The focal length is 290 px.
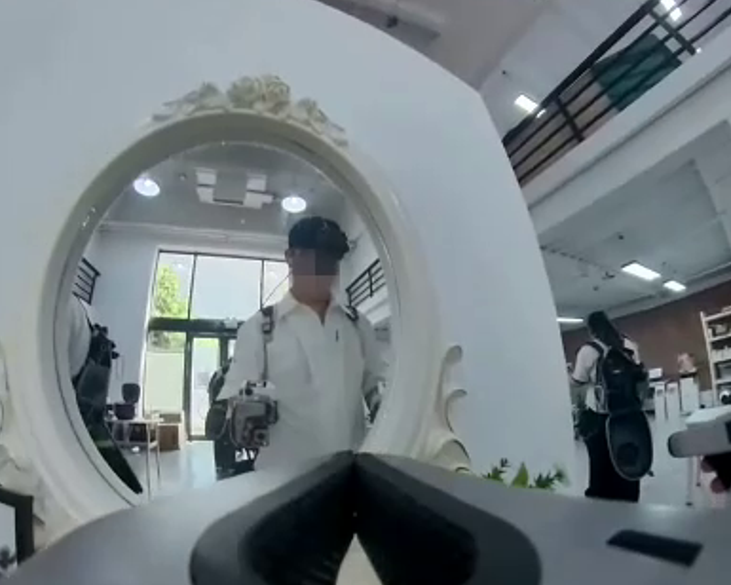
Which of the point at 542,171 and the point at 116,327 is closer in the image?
the point at 116,327

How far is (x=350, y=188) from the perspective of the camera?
46.2 cm

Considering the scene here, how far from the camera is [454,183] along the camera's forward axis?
0.603 meters

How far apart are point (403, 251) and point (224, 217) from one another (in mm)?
274

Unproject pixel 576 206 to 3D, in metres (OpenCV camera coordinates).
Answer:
(1.853, -0.772, 2.185)

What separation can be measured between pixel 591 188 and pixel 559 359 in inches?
91.04

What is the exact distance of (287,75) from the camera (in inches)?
20.16

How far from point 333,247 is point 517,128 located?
11.820 feet

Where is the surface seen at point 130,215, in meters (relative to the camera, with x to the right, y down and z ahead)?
(-0.339, -0.117, 0.335)

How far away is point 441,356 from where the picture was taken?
38.5 cm

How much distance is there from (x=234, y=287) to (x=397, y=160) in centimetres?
39.8

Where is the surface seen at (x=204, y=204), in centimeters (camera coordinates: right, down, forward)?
(-24.4, -13.8, 39.0)

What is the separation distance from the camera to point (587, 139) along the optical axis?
6.457 ft

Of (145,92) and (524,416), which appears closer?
(145,92)

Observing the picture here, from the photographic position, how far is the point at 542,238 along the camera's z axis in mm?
2696

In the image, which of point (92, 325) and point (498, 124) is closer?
point (92, 325)

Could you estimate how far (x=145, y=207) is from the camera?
1.141 feet

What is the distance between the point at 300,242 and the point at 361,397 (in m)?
0.246

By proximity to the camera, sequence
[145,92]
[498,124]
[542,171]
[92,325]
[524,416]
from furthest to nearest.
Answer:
[498,124], [542,171], [524,416], [145,92], [92,325]

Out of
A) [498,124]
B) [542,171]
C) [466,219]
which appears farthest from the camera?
[498,124]

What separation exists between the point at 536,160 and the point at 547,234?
81.7cm

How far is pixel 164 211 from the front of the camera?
1.180ft

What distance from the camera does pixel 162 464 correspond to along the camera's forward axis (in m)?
0.255
